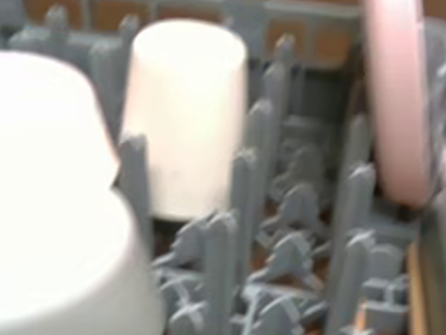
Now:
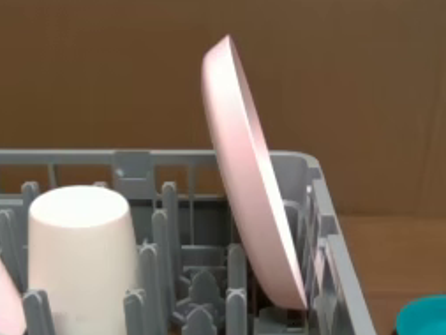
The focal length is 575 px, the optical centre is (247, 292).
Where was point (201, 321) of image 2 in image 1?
[302, 201]
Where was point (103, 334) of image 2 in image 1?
[199, 196]
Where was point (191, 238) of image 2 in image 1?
[297, 109]
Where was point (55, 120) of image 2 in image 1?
out of view
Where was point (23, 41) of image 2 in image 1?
out of view
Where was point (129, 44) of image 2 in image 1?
out of view
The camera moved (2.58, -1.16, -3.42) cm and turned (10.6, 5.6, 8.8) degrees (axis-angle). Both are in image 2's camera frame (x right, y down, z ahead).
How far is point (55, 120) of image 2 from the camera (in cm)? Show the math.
In image 1: out of view, so can't triangulate
Estimated depth ≈ 57.5 cm
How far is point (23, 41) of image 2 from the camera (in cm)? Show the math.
In image 1: out of view, so can't triangulate
Estimated depth ≈ 53.4 cm
